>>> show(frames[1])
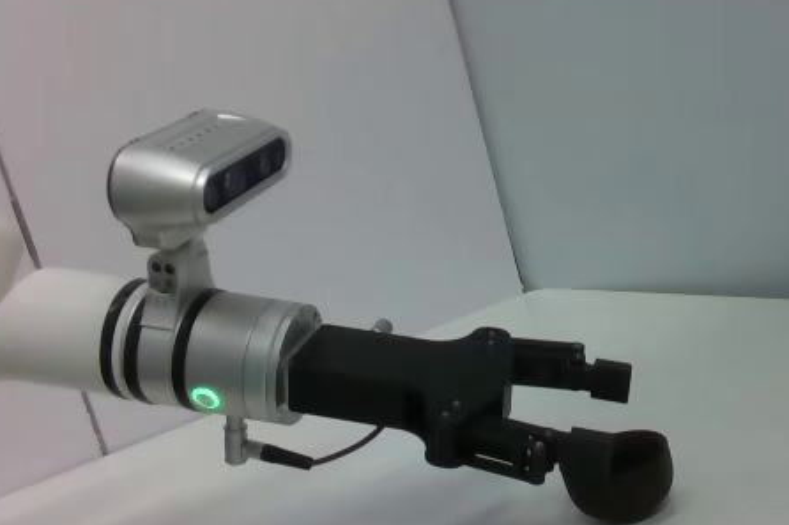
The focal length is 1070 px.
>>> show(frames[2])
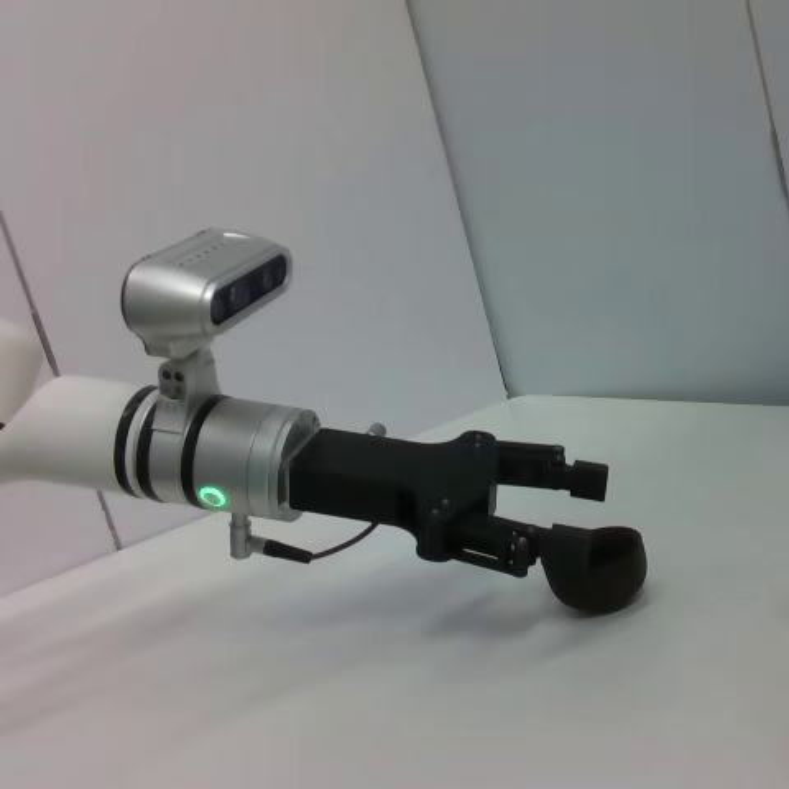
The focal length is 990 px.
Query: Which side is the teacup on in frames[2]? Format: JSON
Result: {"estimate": "right"}
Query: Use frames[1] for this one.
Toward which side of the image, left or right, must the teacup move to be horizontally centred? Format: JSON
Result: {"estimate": "left"}
